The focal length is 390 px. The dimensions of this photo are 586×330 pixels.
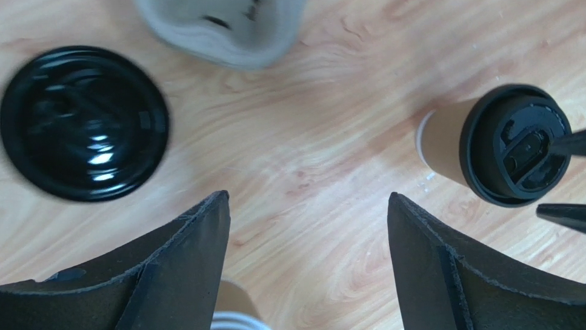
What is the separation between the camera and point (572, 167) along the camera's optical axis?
401mm

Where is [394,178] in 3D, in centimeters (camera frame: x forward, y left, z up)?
(35.7, -9.3, -1.2)

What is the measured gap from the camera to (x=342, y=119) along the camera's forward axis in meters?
0.340

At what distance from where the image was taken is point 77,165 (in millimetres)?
233

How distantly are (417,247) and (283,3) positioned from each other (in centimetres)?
20.1

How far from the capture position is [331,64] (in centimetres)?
33.2

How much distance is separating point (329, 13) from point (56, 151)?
8.92 inches

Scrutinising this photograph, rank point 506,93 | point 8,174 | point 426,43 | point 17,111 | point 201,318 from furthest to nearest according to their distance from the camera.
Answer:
1. point 426,43
2. point 8,174
3. point 506,93
4. point 17,111
5. point 201,318

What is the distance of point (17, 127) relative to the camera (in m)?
0.219

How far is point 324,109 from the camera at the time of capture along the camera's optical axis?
33.6cm

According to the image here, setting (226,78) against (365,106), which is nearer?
(226,78)

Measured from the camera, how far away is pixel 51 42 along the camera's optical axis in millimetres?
287

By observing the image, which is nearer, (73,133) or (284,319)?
(73,133)

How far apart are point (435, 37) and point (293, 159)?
0.561 ft

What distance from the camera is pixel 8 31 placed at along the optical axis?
11.04 inches

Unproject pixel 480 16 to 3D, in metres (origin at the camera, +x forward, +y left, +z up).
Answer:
(0.357, -0.177, 0.140)

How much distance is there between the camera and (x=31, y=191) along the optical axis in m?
0.296

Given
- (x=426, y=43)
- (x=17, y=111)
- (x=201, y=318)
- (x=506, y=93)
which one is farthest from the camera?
(x=426, y=43)

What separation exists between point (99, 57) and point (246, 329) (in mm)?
178

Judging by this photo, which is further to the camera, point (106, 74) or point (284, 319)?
point (284, 319)

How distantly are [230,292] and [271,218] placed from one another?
6.7cm

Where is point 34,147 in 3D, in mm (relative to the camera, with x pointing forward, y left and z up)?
(223, 144, 10)
